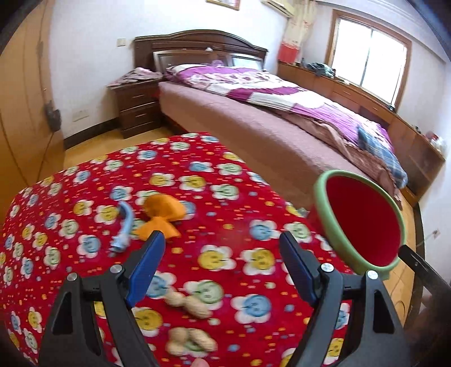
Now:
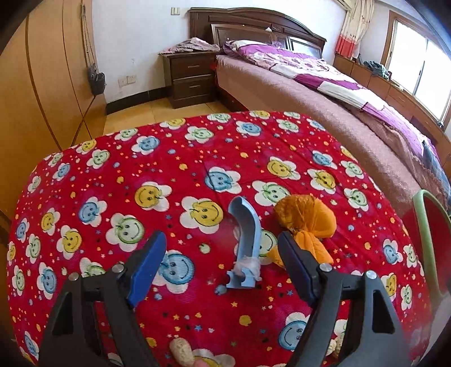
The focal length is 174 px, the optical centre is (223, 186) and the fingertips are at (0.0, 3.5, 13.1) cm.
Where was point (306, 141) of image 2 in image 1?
[191, 155]
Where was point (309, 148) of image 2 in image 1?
[191, 160]
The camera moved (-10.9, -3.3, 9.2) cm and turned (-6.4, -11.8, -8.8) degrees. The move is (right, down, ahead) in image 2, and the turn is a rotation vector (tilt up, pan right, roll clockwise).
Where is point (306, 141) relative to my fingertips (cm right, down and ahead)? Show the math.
Match in image 1: (191, 155)
Lens distortion: too large to triangulate
Estimated depth ~ 23.8 cm
Right of the camera ~ 12.7 cm
Down from the camera ~ -7.0 cm
From the fingertips = (right, down, depth) - fingertips = (12.7, -7.0, 23.8) - (0.0, 3.5, 13.1) = (12.7, -10.5, 10.7) cm
Would the fingertips close on that exact spot? no
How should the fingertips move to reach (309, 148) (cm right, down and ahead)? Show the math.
Match in image 1: (191, 160)
Lens distortion: too large to triangulate
Estimated depth ~ 22.4 cm
Right of the camera ~ 12.4 cm
Down from the camera ~ -5.5 cm
From the fingertips = (right, down, depth) - fingertips = (12.4, -5.5, 22.4) - (0.0, 3.5, 13.1) = (12.4, -9.0, 9.3) cm
Would the fingertips close on that exact spot? no
